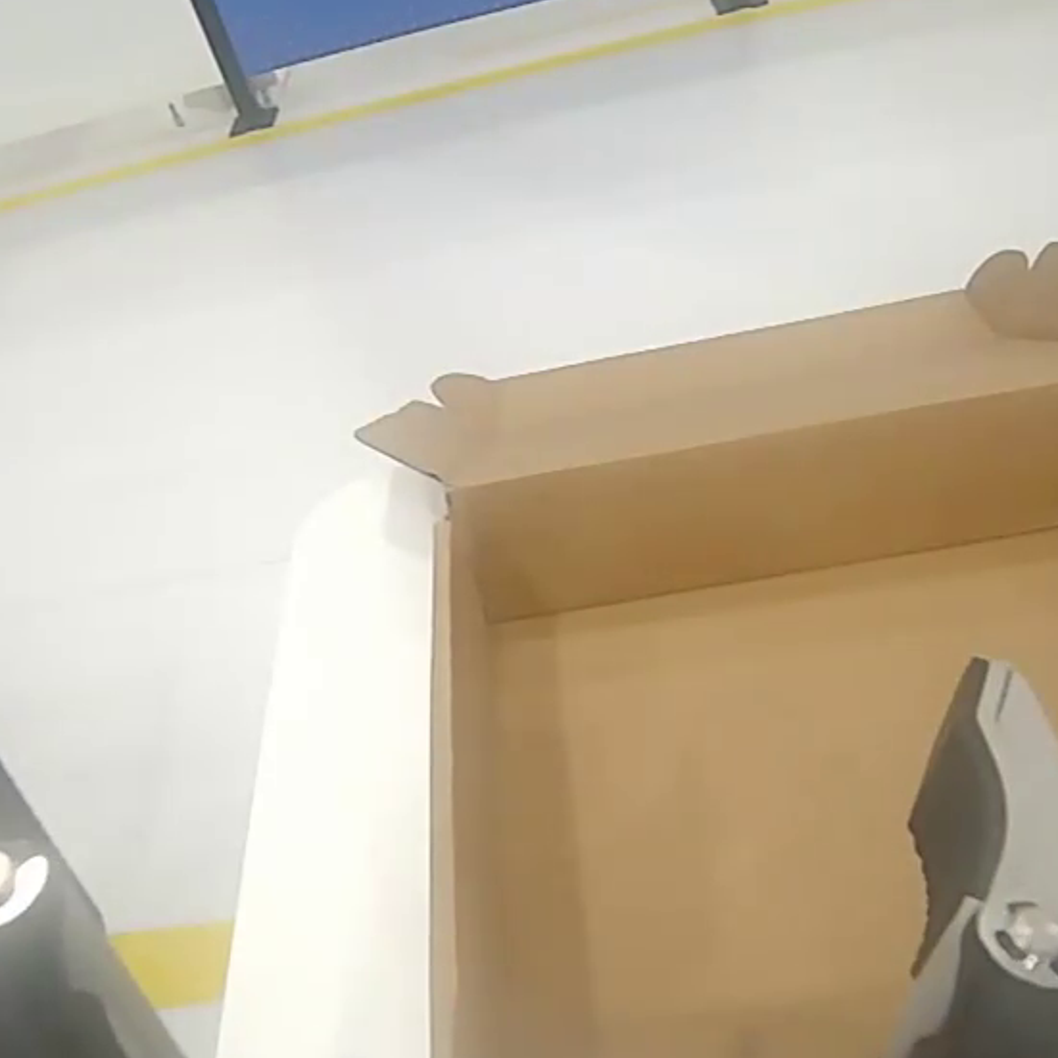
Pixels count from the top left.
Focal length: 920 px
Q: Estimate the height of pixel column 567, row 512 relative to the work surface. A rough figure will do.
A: About 5 cm.
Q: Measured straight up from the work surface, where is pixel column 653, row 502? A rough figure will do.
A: About 4 cm.
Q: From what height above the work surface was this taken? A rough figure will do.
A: About 31 cm.
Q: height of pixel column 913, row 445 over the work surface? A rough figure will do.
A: About 5 cm.
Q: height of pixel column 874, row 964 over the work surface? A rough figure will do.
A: About 0 cm.
